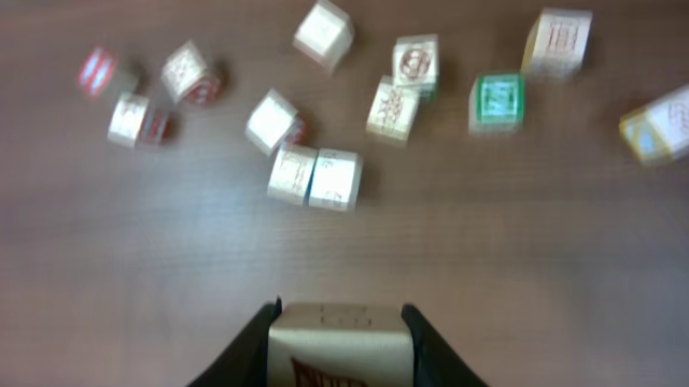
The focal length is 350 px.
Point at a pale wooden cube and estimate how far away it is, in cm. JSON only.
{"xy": [338, 162], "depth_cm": 25.5}
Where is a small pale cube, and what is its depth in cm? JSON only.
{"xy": [295, 160], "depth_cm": 26.2}
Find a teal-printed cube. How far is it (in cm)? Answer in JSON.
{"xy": [496, 102], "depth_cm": 23.6}
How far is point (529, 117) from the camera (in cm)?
25.8
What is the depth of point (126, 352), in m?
0.32
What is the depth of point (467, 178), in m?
0.27
